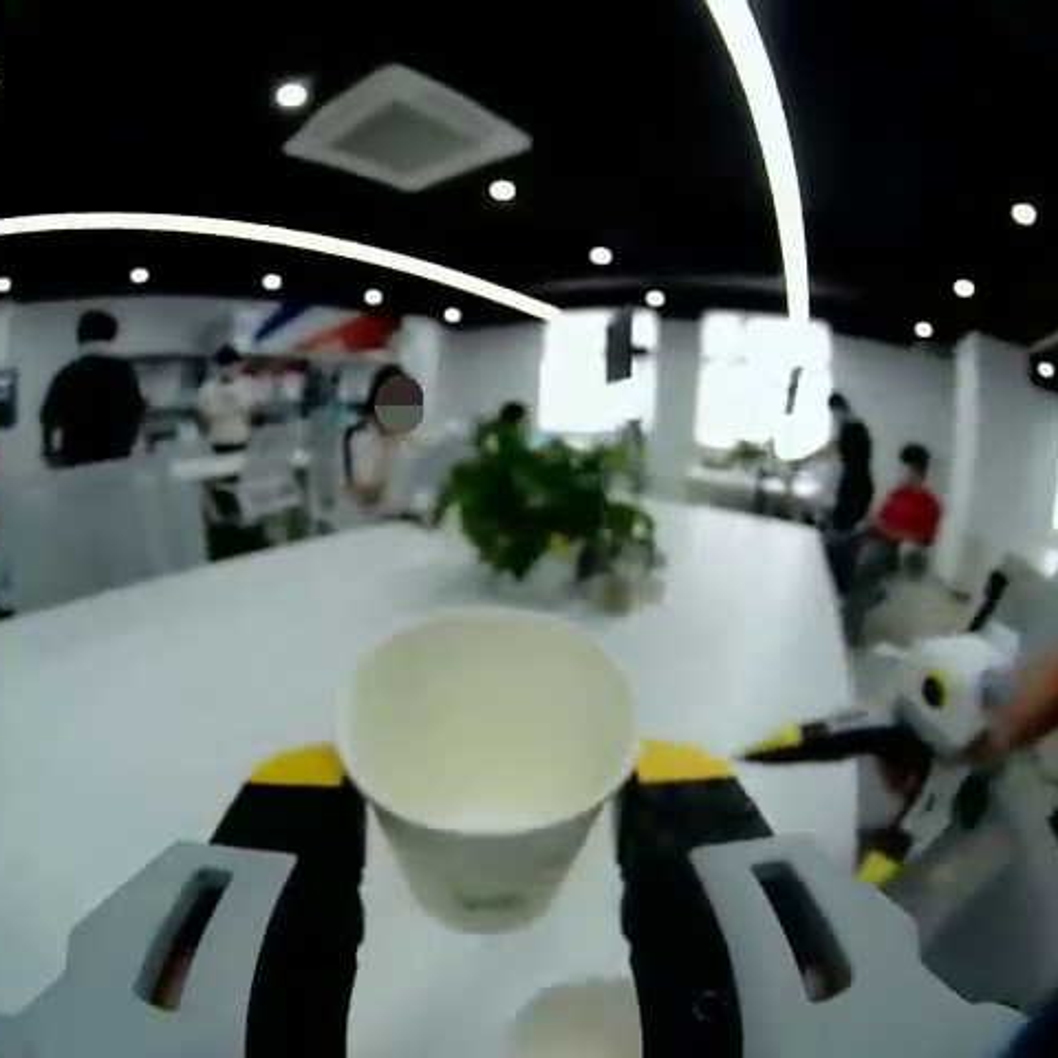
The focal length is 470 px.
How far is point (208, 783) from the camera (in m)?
0.36
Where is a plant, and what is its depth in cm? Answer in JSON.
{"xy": [523, 497], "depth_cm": 70.5}
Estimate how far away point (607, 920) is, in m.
0.25
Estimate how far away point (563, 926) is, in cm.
25.1
